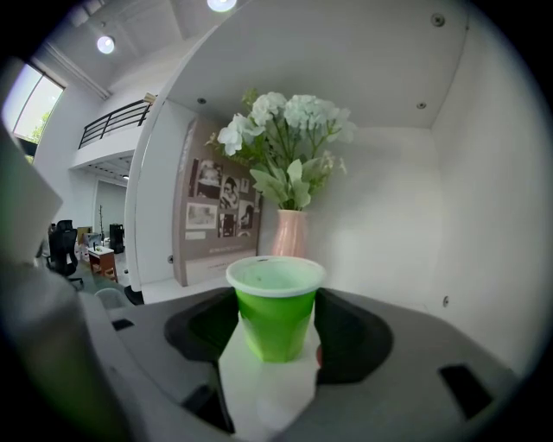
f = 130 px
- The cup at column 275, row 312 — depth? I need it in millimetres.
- The camera is 71 millimetres from the cup at column 275, row 312.
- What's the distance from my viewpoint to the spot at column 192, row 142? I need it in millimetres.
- Maybe 157 millimetres.
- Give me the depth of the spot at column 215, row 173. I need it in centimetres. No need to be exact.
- Depth: 20 centimetres.
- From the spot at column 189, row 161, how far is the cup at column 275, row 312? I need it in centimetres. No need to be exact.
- Straight line: 21 centimetres.
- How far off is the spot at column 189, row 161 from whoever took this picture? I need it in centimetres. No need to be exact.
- Somewhere near 16 centimetres.
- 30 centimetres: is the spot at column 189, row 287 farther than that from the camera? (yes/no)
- No
